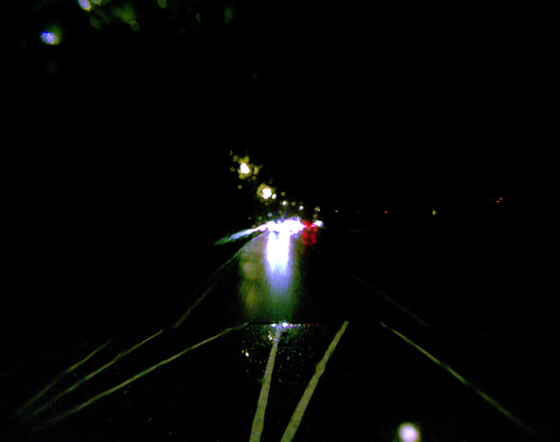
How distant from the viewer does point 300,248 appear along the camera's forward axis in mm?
11848

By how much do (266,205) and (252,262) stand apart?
35.9 m

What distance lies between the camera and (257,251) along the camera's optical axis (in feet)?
35.6

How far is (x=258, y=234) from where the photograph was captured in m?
22.6

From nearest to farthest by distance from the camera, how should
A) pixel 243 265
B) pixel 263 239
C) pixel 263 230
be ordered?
pixel 243 265
pixel 263 239
pixel 263 230

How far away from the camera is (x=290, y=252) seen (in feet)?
33.0

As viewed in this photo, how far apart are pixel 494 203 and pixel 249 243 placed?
60.8 ft

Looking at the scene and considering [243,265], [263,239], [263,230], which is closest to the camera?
[243,265]

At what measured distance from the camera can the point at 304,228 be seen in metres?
26.0

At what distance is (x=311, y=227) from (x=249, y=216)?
2050 inches

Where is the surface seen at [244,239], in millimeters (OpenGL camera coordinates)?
(-3230, -1411, -17361)

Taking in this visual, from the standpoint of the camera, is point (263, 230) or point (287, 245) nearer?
point (287, 245)

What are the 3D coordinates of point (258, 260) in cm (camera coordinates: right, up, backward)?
(-99, -158, -845)

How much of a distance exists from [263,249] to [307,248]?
2.53m

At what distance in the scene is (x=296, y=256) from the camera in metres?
9.18

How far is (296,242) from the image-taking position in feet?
48.4

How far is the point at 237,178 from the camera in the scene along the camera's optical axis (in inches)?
735

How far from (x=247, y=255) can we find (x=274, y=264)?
2.65 meters

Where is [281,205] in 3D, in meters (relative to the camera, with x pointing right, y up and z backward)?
(0.11, 6.18, -68.65)

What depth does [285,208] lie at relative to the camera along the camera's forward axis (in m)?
68.7

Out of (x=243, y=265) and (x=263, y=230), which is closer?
(x=243, y=265)

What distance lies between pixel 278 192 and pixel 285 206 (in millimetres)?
26190
